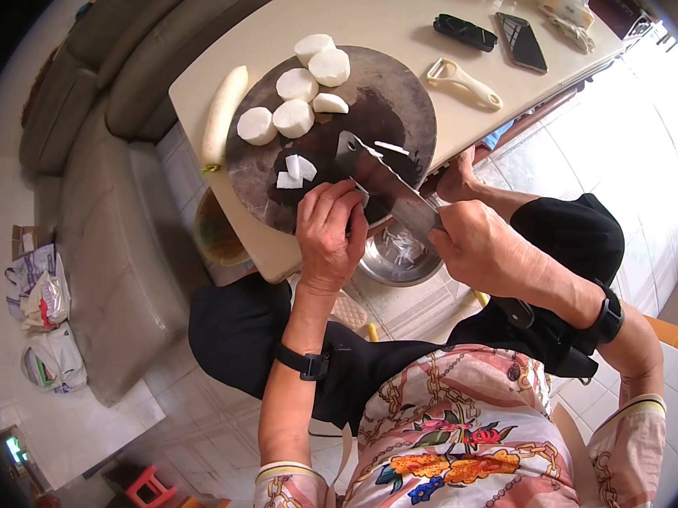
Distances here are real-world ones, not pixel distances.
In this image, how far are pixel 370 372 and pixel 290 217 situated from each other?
0.904 feet

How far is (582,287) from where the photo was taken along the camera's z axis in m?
0.140

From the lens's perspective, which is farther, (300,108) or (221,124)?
(221,124)

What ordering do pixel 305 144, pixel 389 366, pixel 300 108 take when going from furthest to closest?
pixel 389 366, pixel 305 144, pixel 300 108

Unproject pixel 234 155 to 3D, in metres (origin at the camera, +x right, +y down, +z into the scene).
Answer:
(-0.161, -0.154, 0.360)

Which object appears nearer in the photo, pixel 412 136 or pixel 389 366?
pixel 412 136

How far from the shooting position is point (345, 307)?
0.826 meters

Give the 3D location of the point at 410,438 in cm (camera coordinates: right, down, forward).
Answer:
(7.0, 18.5, 20.6)

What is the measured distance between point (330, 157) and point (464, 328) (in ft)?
1.259

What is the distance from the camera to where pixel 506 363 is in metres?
0.305

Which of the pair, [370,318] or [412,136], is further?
[370,318]

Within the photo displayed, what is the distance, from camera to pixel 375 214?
0.315 metres

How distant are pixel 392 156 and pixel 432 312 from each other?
2.025 ft

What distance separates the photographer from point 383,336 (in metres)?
0.819

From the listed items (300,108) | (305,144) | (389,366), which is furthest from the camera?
(389,366)

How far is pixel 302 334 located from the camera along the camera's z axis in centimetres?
30.8

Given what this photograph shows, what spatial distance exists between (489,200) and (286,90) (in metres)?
0.453

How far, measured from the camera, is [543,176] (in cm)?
67.5

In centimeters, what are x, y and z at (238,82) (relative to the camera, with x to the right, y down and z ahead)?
(-17.9, -30.5, 36.4)

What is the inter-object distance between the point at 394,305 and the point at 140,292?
0.781 meters

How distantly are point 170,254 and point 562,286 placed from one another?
996mm

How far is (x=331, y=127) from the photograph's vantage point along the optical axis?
32.5 centimetres

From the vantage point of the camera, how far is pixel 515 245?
0.556 ft
